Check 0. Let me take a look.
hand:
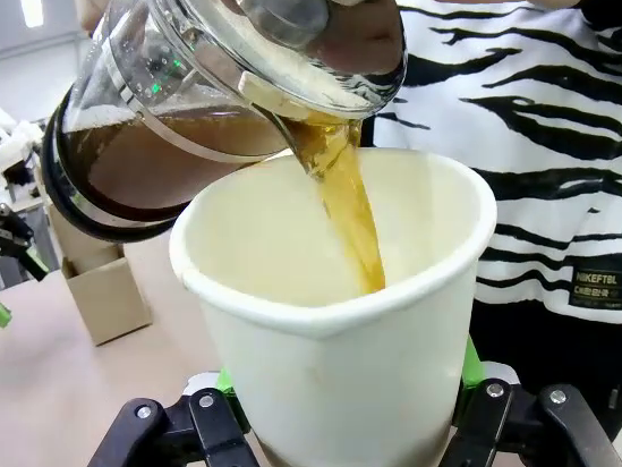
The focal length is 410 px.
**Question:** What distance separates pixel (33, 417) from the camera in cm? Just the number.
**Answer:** 32.8

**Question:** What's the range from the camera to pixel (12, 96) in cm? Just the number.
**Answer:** 453.6

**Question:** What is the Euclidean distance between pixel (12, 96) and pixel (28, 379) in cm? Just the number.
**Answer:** 607.4

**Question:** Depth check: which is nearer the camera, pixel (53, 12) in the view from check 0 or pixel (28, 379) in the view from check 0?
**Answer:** pixel (28, 379) in the view from check 0

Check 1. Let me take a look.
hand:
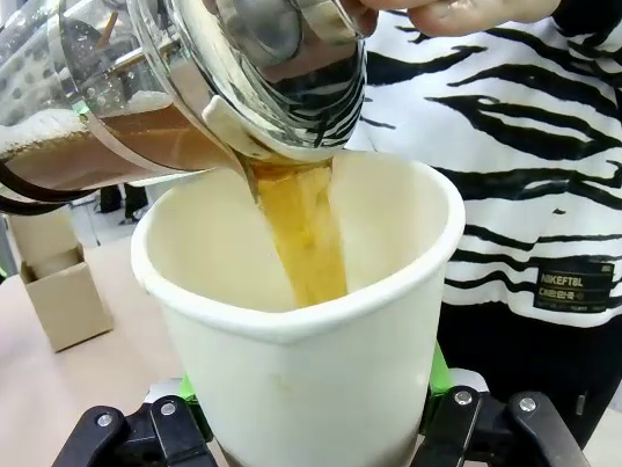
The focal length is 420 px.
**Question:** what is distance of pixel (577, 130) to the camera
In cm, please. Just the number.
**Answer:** 25.6

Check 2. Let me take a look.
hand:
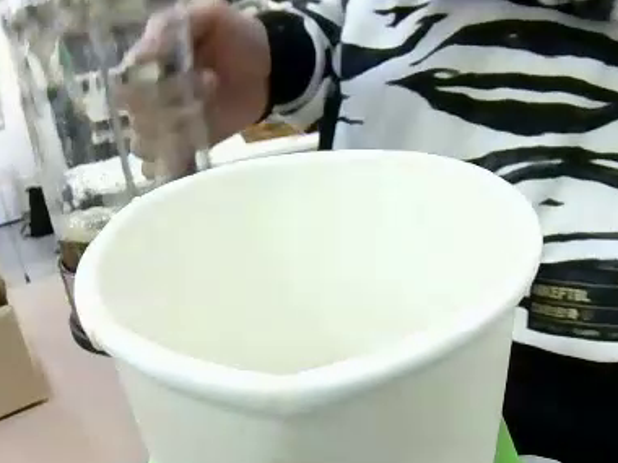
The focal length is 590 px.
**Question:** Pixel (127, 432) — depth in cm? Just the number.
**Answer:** 41.3

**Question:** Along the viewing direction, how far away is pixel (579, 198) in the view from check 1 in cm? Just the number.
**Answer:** 26.6

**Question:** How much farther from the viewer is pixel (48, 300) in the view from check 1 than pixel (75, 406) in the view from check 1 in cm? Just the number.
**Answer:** 7.6

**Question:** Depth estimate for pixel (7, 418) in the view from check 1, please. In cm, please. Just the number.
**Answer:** 31.5

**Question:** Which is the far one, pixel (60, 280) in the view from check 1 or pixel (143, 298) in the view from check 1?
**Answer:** pixel (143, 298) in the view from check 1

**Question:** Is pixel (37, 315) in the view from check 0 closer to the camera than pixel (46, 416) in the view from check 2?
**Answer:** no

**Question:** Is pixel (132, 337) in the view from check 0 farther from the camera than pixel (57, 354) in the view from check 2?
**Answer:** no

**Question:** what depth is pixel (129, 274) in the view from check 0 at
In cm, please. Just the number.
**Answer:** 46.2

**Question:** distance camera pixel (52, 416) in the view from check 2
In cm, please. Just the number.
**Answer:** 44.5

